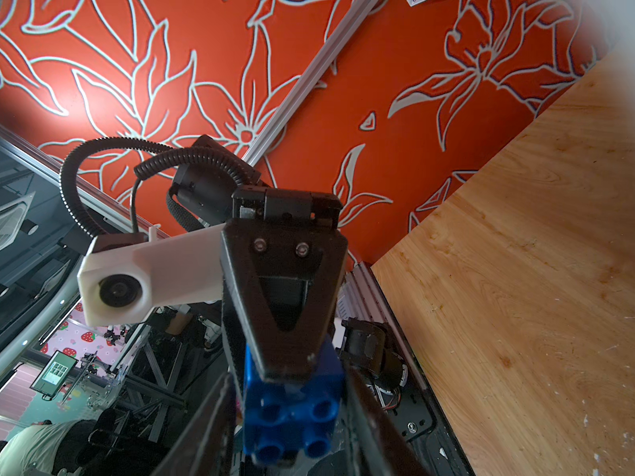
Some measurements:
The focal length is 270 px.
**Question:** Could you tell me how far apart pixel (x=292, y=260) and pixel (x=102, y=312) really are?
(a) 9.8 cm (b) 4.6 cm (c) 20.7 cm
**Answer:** (a)

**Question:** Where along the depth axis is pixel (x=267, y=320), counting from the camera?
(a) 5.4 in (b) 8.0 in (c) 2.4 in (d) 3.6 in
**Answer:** (d)

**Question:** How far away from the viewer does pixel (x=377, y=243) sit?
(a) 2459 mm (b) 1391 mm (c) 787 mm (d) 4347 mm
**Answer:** (c)

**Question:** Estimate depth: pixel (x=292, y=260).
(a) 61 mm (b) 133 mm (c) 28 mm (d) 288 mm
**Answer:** (b)

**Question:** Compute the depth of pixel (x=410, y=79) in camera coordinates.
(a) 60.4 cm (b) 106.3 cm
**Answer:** (a)

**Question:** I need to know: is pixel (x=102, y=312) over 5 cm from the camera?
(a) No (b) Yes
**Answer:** (b)

